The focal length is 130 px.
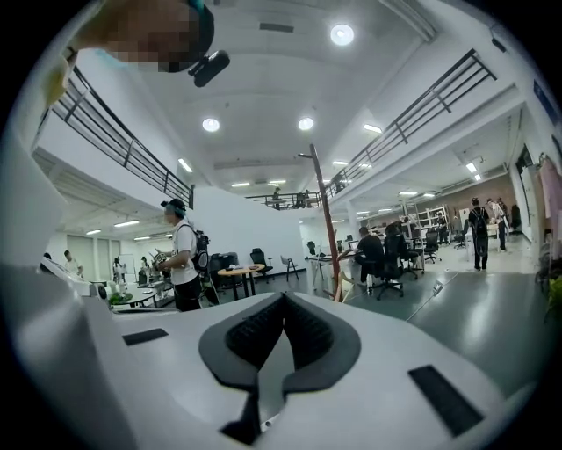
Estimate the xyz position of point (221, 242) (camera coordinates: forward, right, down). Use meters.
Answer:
(4.303, -2.183, 0.532)

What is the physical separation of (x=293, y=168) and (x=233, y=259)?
6.743 metres

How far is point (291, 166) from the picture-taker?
7918 millimetres

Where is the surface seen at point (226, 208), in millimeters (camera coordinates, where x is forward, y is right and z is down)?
(4594, -2157, -657)

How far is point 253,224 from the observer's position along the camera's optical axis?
4.847 metres

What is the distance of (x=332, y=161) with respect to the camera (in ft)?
23.123

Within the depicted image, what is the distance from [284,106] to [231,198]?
3.991 metres

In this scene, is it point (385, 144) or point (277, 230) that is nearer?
point (385, 144)

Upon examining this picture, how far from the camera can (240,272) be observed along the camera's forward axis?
2.370m

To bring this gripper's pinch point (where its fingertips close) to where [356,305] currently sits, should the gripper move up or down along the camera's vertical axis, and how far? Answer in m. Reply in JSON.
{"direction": "down", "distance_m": 1.272}

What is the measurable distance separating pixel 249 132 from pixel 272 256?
17.359 feet

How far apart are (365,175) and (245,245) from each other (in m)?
4.586

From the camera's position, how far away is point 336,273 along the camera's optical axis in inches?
25.88

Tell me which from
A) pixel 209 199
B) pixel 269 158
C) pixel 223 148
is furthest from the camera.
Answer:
pixel 269 158

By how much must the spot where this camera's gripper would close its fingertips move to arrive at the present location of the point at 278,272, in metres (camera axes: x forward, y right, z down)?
(4.734, -0.230, 1.687)

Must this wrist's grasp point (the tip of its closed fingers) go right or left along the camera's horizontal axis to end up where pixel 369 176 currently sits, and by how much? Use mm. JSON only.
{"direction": "right", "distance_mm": 2498}

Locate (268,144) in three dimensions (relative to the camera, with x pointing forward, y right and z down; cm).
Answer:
(591.3, -83.0, -405.3)

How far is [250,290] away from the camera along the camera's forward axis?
3500 millimetres

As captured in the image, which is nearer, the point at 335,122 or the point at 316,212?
the point at 335,122

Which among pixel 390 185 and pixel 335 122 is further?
pixel 335 122

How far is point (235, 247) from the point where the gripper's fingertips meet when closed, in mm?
4700

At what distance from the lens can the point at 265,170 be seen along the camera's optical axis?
26.376ft

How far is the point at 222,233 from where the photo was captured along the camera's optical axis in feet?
14.369

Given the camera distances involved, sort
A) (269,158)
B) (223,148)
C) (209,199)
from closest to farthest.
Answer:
1. (209,199)
2. (223,148)
3. (269,158)

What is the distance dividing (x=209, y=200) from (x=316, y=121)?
212.02 inches

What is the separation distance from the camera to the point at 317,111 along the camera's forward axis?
4148mm

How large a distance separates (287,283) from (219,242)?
2642 mm
